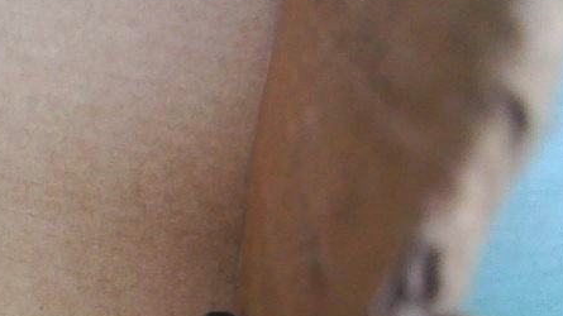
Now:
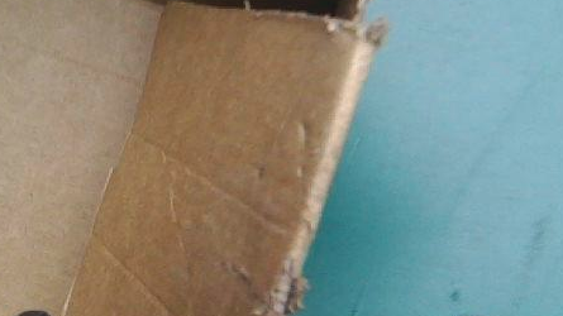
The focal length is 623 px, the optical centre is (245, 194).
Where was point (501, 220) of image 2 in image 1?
out of view
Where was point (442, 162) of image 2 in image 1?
out of view
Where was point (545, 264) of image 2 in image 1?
out of view
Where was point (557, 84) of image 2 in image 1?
out of view
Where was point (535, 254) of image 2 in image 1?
out of view
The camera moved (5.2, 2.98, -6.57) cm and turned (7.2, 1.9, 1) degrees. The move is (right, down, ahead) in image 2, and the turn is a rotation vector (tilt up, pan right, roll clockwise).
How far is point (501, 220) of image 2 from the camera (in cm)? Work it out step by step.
In image 1: out of view, so can't triangulate
Depth by eye ≈ 23.6 cm
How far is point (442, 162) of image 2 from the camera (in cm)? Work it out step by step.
In image 1: out of view, so can't triangulate
Depth by eye ≈ 23.6 cm
